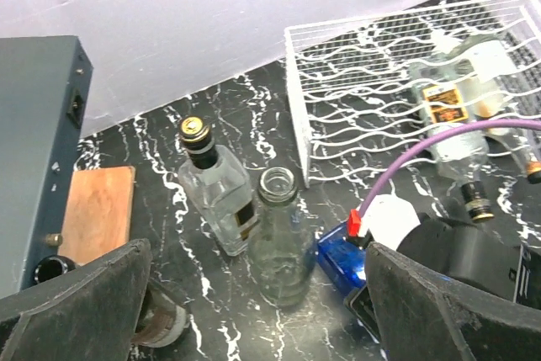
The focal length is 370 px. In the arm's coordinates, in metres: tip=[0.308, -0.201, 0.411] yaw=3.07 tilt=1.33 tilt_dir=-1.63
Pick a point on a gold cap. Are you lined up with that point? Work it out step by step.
Gold cap: pixel (193, 128)
Spot straight below the gripper: (276, 342)
Offset right in the picture ≈ -0.063 m
Offset up in the picture ≈ 0.151 m
Picture right, in the arm's axes = (cos(yaw), sin(yaw)) = (cos(3.07), sin(3.07)) = (-0.997, 0.072)
Picture up, in the arm's axes = (-sin(yaw), cos(yaw)) = (-0.072, -0.997)
Move = offset right * picture right + offset up * picture up = -0.063 * (-0.997, 0.072) + 0.151 * (-0.072, -0.997) = (0.052, -0.155) m
Goal = tip + move = (0.308, -0.201) + (0.052, -0.155) = (0.360, -0.356) m
Length of the move = sqrt(0.052^2 + (-0.155)^2) = 0.163 m
Lined up (within 0.02 m)? 0.163 >= 0.02, so no
